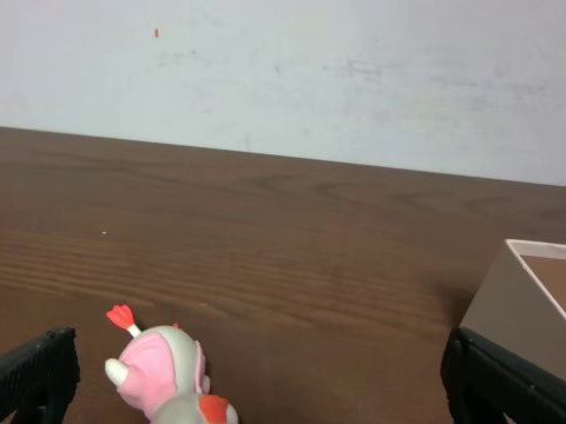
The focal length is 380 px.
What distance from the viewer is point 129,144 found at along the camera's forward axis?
591 mm

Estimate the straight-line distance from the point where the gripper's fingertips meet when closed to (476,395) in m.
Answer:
0.050

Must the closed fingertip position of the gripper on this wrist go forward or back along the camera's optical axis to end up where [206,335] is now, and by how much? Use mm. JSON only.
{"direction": "forward", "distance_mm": 205}

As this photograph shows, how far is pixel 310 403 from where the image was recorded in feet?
0.863

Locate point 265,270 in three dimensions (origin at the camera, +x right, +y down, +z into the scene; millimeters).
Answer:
(-17, 57, 374)

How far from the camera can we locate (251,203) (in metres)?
0.478

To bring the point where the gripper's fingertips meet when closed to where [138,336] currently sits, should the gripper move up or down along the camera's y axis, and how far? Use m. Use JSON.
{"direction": "down", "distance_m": 0.045}

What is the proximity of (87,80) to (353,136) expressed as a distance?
410 mm

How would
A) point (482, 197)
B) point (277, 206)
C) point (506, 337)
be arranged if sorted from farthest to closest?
1. point (482, 197)
2. point (277, 206)
3. point (506, 337)

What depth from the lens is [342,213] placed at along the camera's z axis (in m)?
0.484

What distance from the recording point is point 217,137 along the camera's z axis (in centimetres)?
59.7

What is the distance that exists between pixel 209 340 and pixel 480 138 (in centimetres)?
50.5

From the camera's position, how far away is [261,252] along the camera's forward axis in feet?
1.302

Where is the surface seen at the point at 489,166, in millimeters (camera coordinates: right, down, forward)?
(318, -70, 613)

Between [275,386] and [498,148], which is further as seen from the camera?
[498,148]

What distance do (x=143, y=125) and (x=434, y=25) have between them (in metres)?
0.438

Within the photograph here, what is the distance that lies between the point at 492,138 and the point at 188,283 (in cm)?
49.9

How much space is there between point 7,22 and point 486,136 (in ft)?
2.354

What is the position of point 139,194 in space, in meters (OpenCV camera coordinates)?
(-0.180, -0.021, 0.468)

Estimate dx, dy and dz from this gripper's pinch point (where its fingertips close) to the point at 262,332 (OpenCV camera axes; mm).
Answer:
(-9, 64, 215)

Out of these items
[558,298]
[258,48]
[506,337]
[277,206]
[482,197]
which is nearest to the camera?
[506,337]

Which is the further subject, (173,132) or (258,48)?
(173,132)

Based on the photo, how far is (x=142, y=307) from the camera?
12.36 inches

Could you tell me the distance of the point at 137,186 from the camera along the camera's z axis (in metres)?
0.484

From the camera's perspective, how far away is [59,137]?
58.6 centimetres

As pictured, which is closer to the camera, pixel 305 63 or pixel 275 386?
pixel 275 386

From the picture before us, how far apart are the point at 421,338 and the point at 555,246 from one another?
0.395 feet
